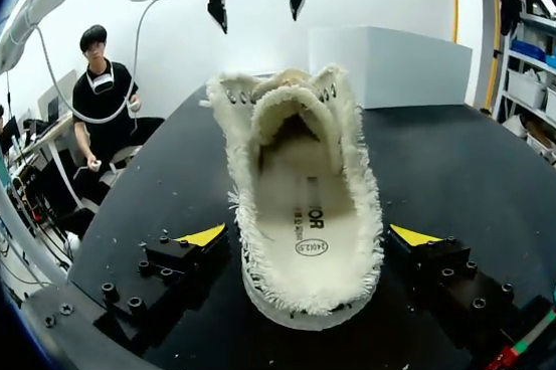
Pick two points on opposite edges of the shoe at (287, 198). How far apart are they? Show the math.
True span ≈ 6.7 cm
Edge pixels: (236, 209), (375, 182)
Span in pixels = √((375 − 236)² + (209 − 182)²) = 142 px
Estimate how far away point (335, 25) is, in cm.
132.7
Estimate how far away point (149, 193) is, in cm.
17.3
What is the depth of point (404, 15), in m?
1.315
